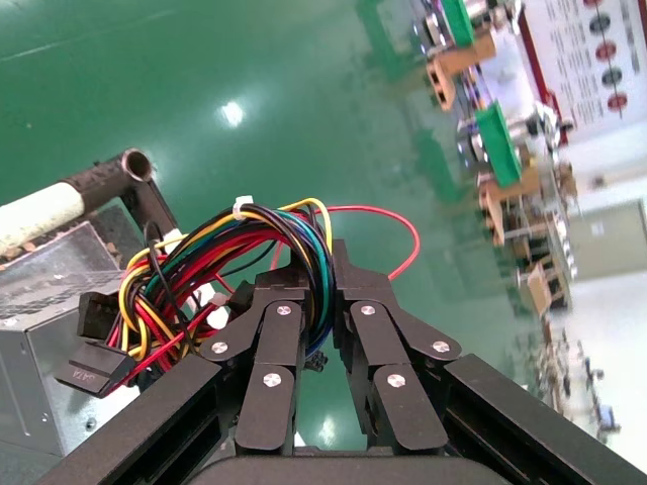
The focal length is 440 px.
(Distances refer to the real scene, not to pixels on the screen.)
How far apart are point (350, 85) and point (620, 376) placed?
6.538 meters

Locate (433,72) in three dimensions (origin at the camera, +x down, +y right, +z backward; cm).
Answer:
(-190.7, 121.3, -504.8)

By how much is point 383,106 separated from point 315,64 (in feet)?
3.219

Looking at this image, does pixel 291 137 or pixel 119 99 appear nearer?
pixel 119 99

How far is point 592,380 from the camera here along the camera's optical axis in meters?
7.072

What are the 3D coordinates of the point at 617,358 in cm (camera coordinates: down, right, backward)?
(178.8, 450.5, -708.8)

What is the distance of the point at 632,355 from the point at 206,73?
7689 mm

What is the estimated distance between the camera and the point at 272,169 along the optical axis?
2125mm

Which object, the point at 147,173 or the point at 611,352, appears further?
the point at 611,352

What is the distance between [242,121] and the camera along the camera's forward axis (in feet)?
6.584

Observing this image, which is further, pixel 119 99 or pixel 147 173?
pixel 119 99

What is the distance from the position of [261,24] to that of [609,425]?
724.0 cm

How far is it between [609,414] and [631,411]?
275 millimetres

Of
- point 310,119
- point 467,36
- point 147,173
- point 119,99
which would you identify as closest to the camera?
point 147,173

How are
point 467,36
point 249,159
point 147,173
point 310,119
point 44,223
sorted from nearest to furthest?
point 44,223 → point 147,173 → point 249,159 → point 310,119 → point 467,36

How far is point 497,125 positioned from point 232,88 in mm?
4371

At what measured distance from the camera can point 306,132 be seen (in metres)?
2.466

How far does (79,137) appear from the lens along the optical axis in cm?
130.9

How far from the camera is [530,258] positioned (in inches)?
288.87

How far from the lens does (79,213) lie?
324mm

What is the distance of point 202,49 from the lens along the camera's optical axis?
1.871m

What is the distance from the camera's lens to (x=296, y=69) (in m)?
2.517

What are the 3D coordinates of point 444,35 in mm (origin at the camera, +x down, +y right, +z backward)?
(-2460, 1422, -5370)
